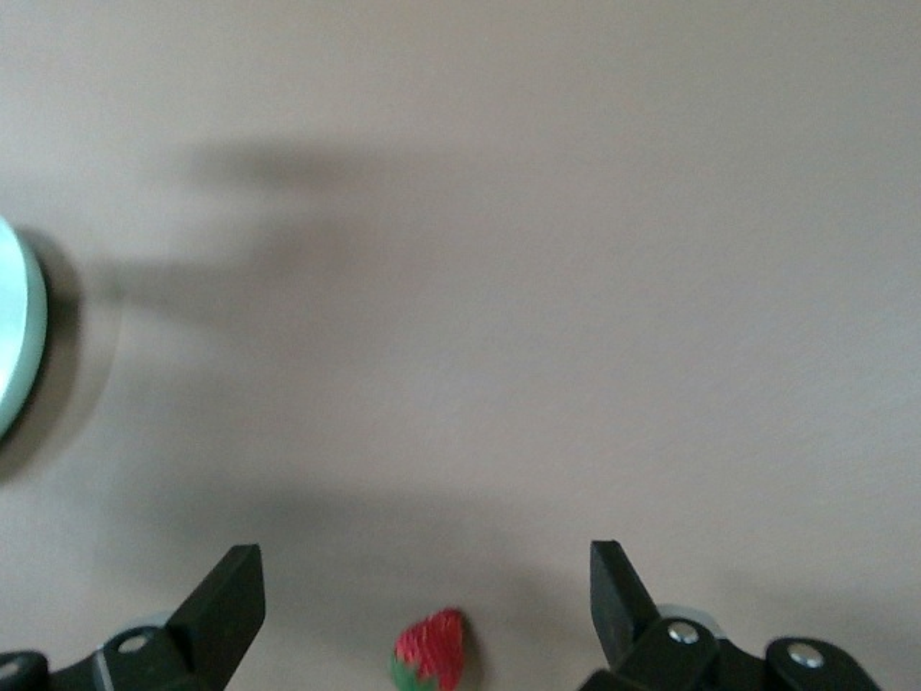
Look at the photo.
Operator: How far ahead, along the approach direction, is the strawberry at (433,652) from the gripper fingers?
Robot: 5.6 cm
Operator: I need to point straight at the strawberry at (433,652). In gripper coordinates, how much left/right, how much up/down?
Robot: left 0.1 cm / down 7.3 cm
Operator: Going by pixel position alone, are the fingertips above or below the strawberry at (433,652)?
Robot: above
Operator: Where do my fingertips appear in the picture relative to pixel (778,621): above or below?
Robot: above
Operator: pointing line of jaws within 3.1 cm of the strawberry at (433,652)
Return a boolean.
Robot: false
